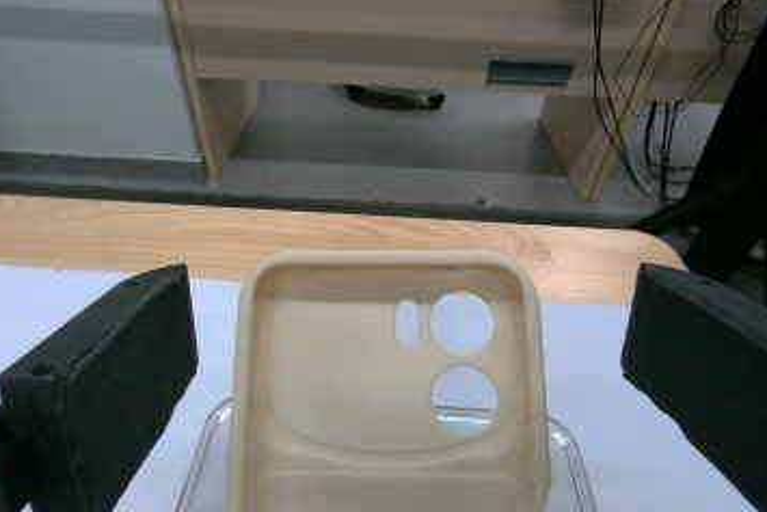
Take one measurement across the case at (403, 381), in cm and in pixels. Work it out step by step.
Actual size ≈ 8.2 cm
Edges: (236, 381), (543, 381)
Size in the image = 543 - 236 = 307 px
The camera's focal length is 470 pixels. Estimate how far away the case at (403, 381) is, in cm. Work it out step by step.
Depth = focal length * actual size / size in the image = 470 * 8.2 / 307 = 12.6 cm
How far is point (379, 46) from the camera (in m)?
1.183
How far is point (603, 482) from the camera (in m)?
0.189
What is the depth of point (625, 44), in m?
1.110
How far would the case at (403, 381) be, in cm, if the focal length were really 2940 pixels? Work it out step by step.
Depth = focal length * actual size / size in the image = 2940 * 8.2 / 307 = 78.5 cm
